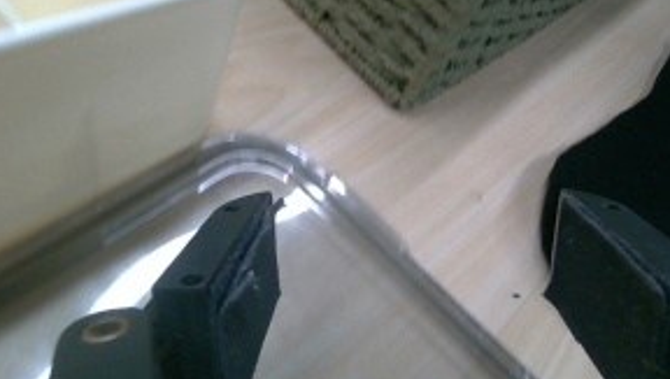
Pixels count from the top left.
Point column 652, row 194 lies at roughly 9.5 inches from the camera.
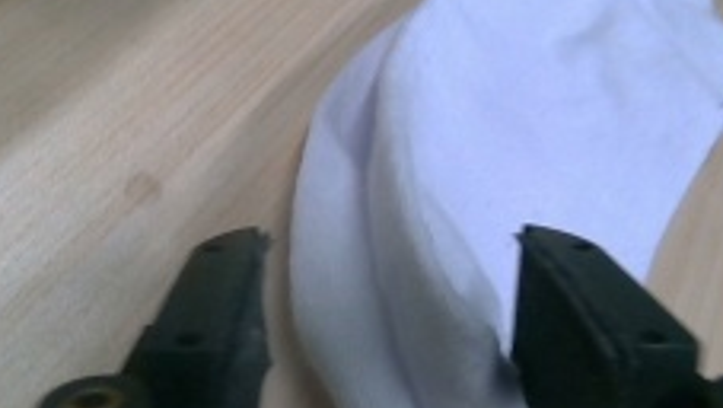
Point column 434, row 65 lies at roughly 5.9 inches from the camera.
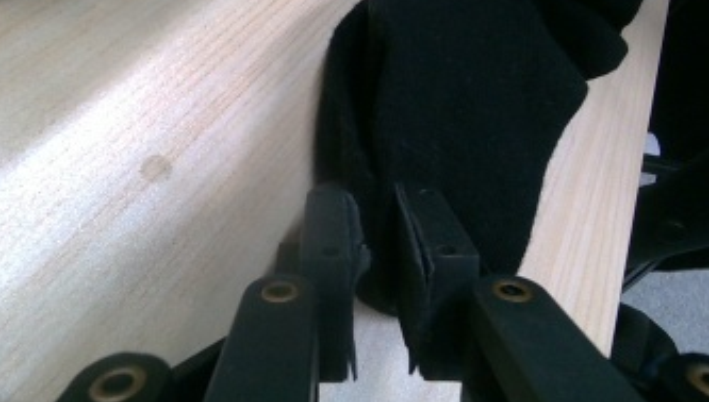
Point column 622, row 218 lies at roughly 7.7 inches from the camera.
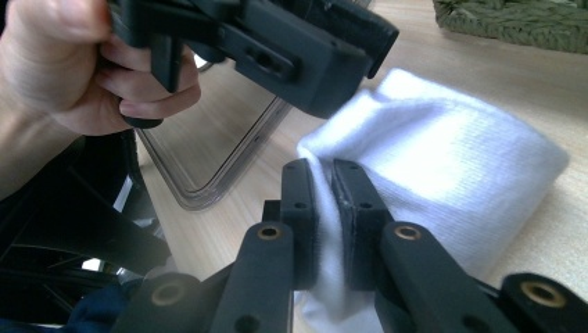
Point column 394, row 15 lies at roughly 6.9 inches from the camera.
